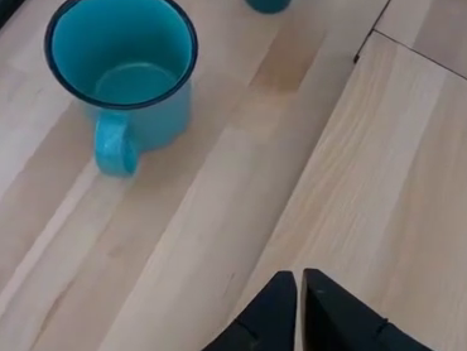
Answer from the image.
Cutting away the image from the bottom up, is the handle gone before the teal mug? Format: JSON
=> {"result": "yes"}
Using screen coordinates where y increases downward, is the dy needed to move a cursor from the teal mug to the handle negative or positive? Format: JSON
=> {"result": "positive"}
